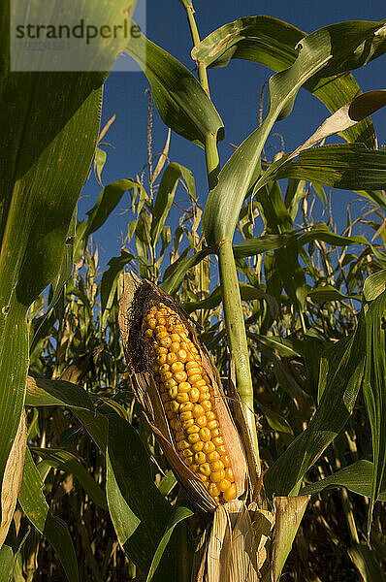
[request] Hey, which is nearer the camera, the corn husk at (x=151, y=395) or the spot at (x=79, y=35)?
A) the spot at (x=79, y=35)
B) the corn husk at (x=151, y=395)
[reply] A) the spot at (x=79, y=35)
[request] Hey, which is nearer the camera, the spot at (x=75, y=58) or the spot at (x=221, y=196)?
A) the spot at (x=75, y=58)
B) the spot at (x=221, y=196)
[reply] A) the spot at (x=75, y=58)
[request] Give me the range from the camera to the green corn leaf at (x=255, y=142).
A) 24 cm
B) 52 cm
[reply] B) 52 cm
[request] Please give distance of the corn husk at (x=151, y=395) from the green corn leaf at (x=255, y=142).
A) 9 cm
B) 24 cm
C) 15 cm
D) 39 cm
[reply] B) 24 cm
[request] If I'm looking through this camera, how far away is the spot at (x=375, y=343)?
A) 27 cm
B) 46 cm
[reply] B) 46 cm
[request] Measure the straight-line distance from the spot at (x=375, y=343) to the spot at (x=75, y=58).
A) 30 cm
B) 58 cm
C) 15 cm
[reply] A) 30 cm
